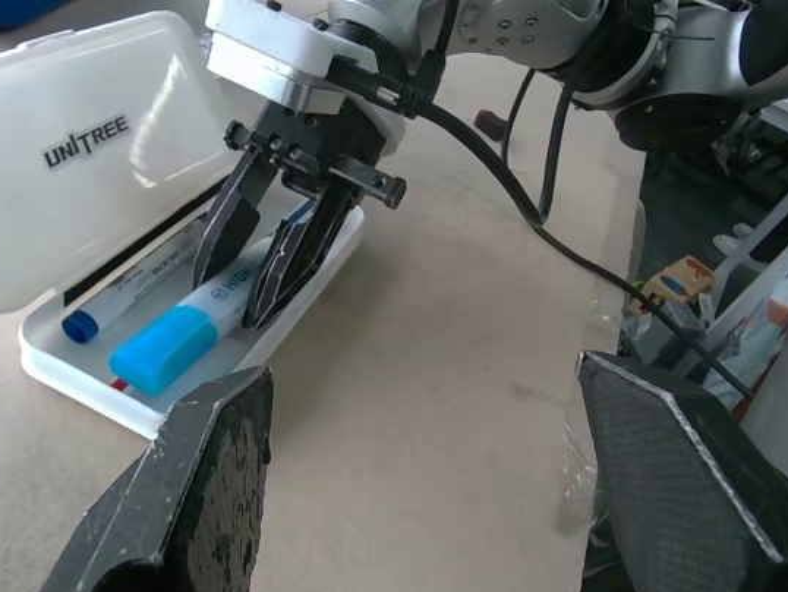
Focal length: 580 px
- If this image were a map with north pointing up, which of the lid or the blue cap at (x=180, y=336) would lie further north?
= the lid
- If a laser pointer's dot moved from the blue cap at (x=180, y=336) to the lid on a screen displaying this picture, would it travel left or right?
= left
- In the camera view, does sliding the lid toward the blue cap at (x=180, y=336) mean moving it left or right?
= right
